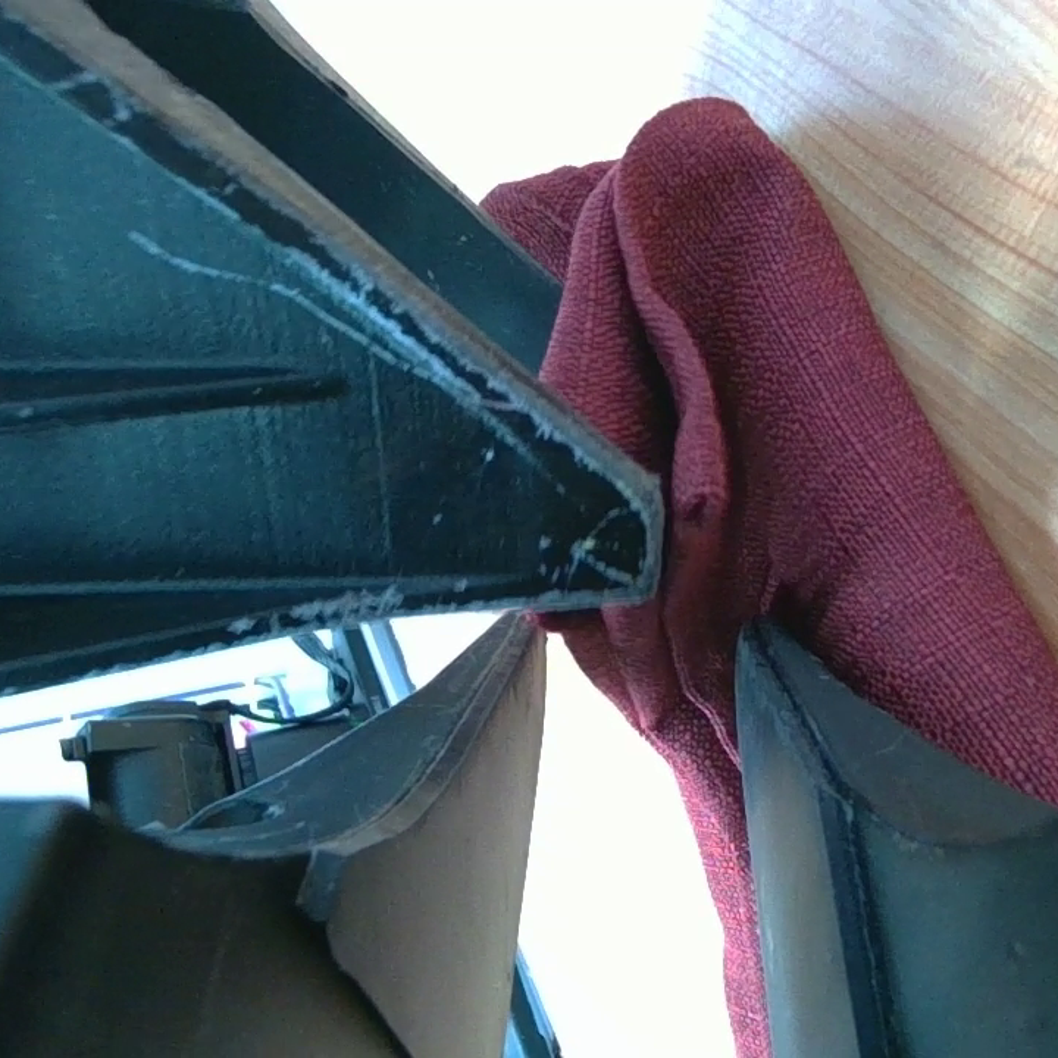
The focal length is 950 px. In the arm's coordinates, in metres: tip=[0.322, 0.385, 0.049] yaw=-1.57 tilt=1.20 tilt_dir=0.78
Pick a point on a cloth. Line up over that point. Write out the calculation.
Cloth: at (719, 357)
Spot straight below the gripper: (807, 607)
Error right in the image ~ 0.009 m (measured in the arm's xy plane; from this camera angle, the point appears left of the landing spot)
Error up in the image ~ 0.043 m
Image right, in the arm's axes = (cos(yaw), sin(yaw)) = (cos(-1.57), sin(-1.57)) = (0.001, -1.000)
Image up, in the arm's axes = (-sin(yaw), cos(yaw)) = (1.000, 0.001)
Move = error right * image right + error up * image up = 0.009 * (0.001, -1.000) + 0.043 * (1.000, 0.001) = (0.043, -0.009) m
New position = tip + move = (0.322, 0.385) + (0.043, -0.009) = (0.365, 0.376) m
Distance to move = sqrt(0.043**2 + (-0.009)**2) = 0.044 m
Lined up already (within 0.02 m)? 0.044 >= 0.02, so no
